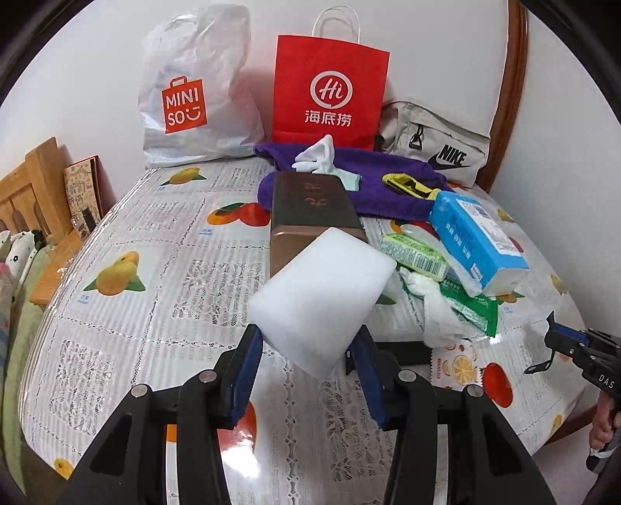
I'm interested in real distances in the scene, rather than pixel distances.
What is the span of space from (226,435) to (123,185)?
2.511ft

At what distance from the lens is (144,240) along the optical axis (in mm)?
245

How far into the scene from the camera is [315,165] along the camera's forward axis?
0.377 meters

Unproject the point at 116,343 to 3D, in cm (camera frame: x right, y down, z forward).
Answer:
(-16.6, 6.4, 15.2)

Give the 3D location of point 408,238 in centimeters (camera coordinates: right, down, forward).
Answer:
(10.5, -3.2, 23.0)

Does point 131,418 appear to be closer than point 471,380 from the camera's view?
Yes

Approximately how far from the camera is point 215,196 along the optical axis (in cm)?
32.4

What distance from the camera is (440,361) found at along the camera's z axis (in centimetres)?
17.5

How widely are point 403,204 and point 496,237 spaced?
0.141 metres

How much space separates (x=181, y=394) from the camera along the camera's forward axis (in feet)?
0.210

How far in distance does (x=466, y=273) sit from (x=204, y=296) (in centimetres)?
25.6

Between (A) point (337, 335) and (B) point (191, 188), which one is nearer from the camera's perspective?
(A) point (337, 335)

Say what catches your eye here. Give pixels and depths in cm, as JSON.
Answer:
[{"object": "white sponge block", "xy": [322, 299], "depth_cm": 11.1}, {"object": "worktop", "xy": [155, 311], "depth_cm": 18.1}]

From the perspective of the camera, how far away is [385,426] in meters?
0.064

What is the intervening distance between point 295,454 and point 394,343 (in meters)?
0.120

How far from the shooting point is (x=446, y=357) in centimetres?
17.7

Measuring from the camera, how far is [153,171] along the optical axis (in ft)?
1.276

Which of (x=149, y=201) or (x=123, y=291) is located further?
(x=149, y=201)
